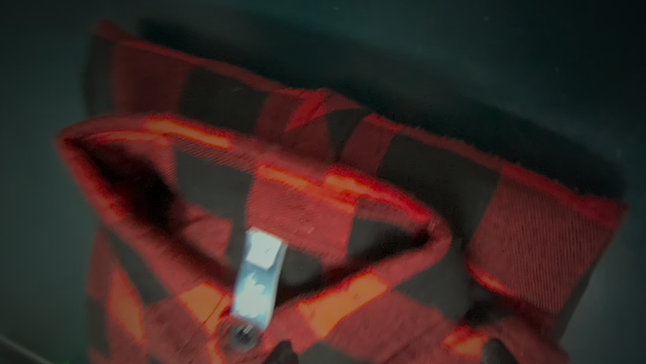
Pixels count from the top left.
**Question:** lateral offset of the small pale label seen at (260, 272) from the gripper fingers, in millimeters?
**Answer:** Roughly 48 mm left for the small pale label seen at (260, 272).

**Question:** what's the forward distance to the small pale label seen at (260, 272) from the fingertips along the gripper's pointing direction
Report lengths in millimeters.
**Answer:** Around 57 mm to go.

